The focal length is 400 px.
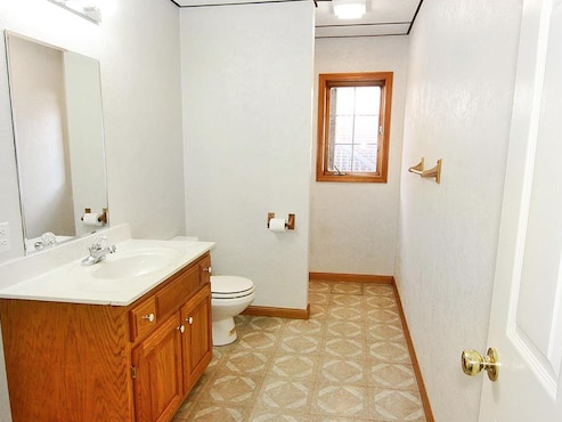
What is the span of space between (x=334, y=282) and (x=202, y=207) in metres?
1.81

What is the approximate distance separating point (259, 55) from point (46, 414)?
2.63 m

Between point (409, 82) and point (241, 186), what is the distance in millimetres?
1799

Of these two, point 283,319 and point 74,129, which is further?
point 283,319

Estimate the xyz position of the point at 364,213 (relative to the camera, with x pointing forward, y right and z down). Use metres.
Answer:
(4.15, 0.87, 0.03)

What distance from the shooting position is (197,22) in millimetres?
3075

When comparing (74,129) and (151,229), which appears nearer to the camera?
(74,129)

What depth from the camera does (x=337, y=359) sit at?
2.76 m

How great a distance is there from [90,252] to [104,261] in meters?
0.08

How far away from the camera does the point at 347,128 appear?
415 centimetres

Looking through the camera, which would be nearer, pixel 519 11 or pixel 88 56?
pixel 519 11

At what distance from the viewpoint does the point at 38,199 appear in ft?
5.69

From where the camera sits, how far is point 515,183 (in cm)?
78

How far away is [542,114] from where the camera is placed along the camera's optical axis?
0.67m

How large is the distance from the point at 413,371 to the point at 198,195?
6.81 ft

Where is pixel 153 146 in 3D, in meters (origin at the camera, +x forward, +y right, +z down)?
(2.75, -0.89, -0.45)

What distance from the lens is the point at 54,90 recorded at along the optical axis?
5.97 feet

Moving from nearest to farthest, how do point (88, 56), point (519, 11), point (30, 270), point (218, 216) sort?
point (519, 11), point (30, 270), point (88, 56), point (218, 216)

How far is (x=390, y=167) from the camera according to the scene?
4.03 m

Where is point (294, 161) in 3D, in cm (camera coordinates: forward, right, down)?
(315, 11, -39)

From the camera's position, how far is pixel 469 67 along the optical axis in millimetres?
1594

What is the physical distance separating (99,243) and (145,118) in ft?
3.10

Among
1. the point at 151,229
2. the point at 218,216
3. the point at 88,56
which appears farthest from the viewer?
the point at 218,216
